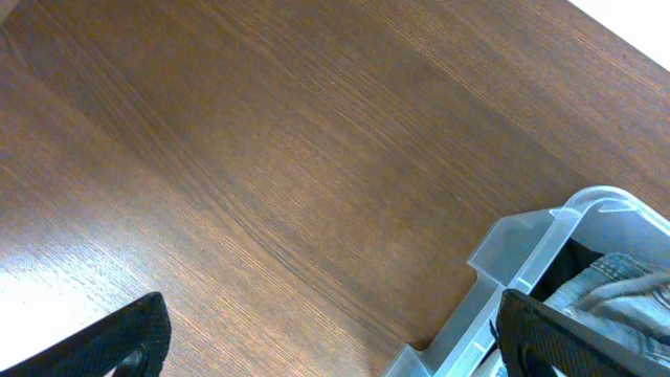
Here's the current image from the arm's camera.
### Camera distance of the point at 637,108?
About 35.9 cm from the camera.

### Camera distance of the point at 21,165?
About 36.2 cm from the camera.

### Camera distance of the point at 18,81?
About 36.8 cm from the camera.

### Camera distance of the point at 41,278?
About 35.4 cm from the camera.

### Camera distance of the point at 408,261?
About 35.1 cm from the camera.

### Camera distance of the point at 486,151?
About 35.8 cm from the camera.

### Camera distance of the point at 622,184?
About 35.4 cm from the camera.

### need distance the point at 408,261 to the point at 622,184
Around 24.0 cm, point to point.

